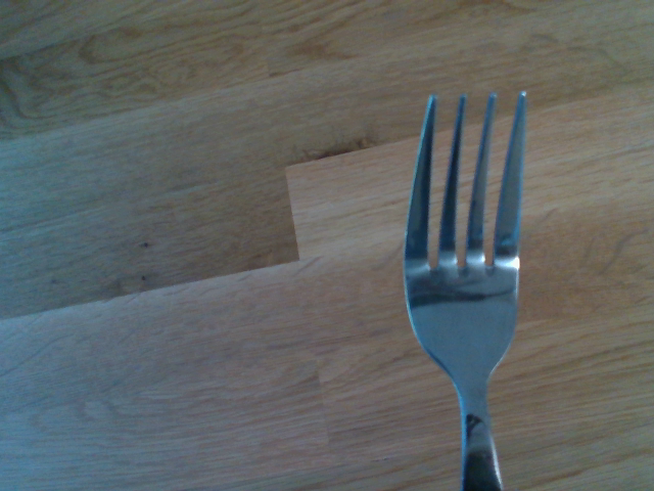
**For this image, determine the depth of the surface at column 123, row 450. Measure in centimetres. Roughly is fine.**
31 cm

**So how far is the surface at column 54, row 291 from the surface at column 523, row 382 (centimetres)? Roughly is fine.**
24 cm

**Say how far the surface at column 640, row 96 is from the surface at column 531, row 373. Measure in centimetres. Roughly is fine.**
14 cm

